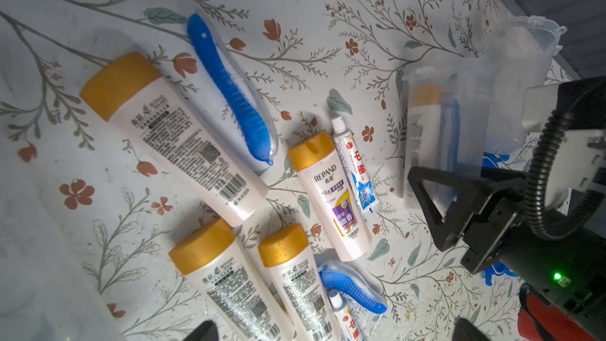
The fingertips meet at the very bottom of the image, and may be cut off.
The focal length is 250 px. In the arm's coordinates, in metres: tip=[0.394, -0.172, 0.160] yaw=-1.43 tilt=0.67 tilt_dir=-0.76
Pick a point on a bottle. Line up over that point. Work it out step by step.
Bottle: pixel (129, 94)
Spot straight below the gripper: (244, 241)
Offset right in the picture ≈ -0.070 m
Offset up in the picture ≈ 0.100 m
Picture right, in the arm's axes = (cos(yaw), sin(yaw)) = (cos(-1.43), sin(-1.43)) = (0.140, -0.990)
Picture up, in the arm's axes = (-sin(yaw), cos(yaw)) = (0.990, 0.140)
Move = offset right × picture right + offset up × picture up = -0.070 × (0.140, -0.990) + 0.100 × (0.990, 0.140) = (0.089, 0.083) m
New position = tip + move = (0.394, -0.172) + (0.089, 0.083) = (0.483, -0.089) m
Distance to move = √(0.089² + 0.083²) = 0.122 m
Lined up before the move (within 0.02 m)? 0.122 ≥ 0.02, so no
